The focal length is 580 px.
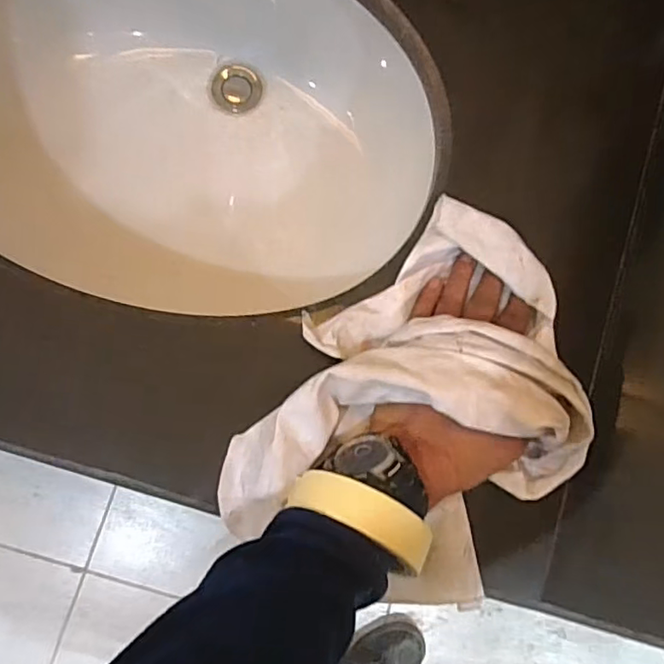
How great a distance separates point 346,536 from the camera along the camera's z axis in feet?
1.07

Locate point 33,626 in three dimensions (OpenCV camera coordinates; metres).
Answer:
(-0.611, 0.602, 1.186)

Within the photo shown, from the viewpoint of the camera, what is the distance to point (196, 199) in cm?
63.2

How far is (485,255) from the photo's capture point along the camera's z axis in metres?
0.42

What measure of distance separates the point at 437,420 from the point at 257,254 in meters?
0.34

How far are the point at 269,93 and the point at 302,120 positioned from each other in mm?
49

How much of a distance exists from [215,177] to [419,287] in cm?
31.5

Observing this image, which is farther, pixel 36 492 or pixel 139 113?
pixel 36 492

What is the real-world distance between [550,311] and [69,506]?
1087 mm

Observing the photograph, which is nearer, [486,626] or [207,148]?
[207,148]

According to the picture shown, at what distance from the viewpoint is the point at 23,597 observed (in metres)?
1.19

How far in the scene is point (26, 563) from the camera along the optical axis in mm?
1176

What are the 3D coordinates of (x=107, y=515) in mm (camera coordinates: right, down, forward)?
(-458, 376, 1186)

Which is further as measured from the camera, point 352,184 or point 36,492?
point 36,492

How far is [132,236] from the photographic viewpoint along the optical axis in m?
0.60

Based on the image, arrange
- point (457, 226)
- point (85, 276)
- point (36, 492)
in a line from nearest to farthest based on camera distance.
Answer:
point (457, 226) < point (85, 276) < point (36, 492)

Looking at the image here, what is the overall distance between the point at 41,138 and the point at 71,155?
29mm

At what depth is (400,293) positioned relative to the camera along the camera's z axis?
1.388ft

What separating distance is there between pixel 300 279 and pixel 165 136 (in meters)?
0.21

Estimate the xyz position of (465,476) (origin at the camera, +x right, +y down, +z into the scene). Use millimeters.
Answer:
(88, 95, 381)

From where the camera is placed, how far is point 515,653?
1.24 m

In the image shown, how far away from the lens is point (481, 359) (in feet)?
1.24

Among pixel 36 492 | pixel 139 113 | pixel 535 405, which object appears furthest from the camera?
pixel 36 492
